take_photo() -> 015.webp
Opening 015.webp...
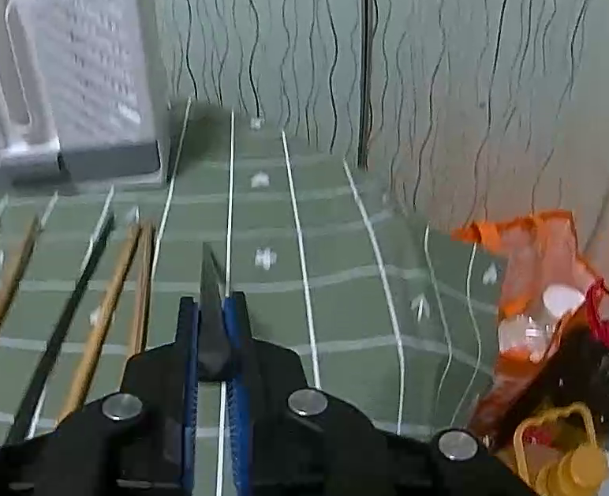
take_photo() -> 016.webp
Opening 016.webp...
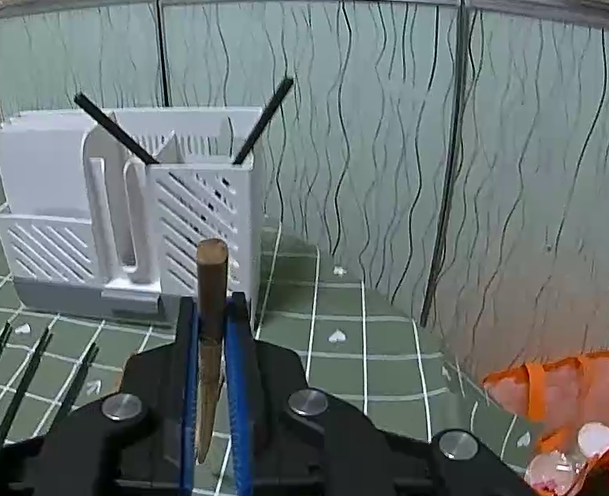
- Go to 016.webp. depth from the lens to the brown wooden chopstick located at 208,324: 116 millimetres
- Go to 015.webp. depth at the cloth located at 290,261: 316 millimetres
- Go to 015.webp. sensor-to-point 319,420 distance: 82 millimetres
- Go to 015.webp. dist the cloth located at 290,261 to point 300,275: 16 millimetres
